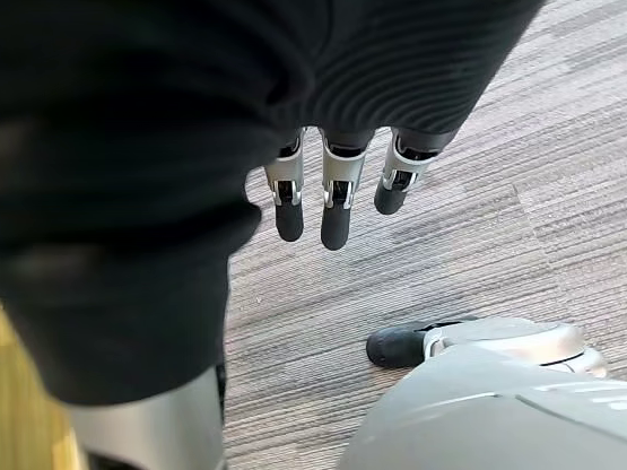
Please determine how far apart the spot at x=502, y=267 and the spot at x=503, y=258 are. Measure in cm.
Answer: The distance is about 1.4 centimetres.
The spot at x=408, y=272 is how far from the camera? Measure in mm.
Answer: The depth is 548 millimetres.
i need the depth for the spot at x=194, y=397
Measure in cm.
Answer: Close to 6.2 centimetres.
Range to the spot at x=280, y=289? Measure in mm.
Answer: 603 millimetres from the camera.
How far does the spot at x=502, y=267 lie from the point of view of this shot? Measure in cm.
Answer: Roughly 51.2 centimetres from the viewpoint.
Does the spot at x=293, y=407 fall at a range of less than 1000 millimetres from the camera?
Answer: Yes
